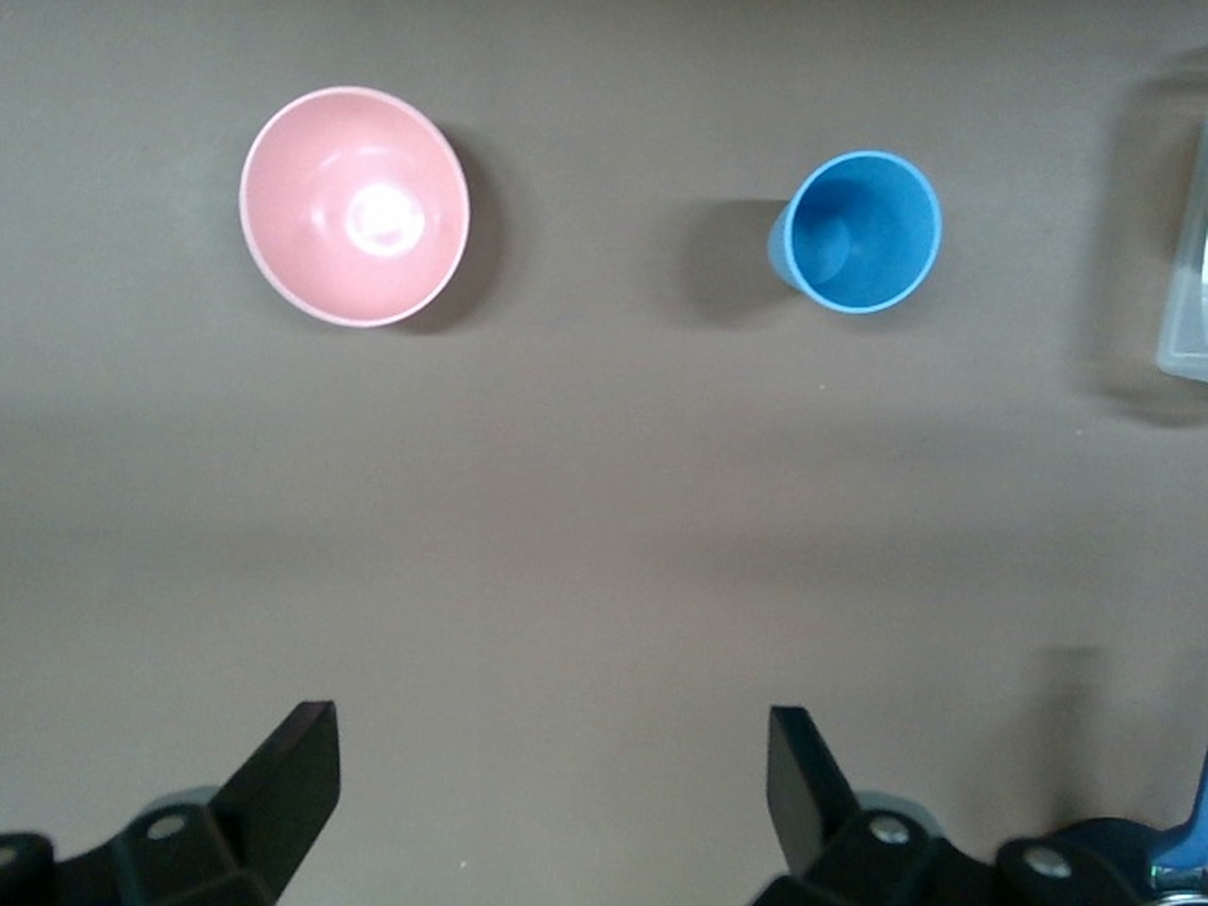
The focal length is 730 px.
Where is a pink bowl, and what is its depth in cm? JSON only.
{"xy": [353, 199], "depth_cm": 47.4}
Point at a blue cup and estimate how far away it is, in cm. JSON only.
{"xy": [854, 244], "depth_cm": 48.0}
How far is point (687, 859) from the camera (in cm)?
59.9
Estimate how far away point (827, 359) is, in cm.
50.9
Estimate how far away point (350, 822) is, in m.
0.589
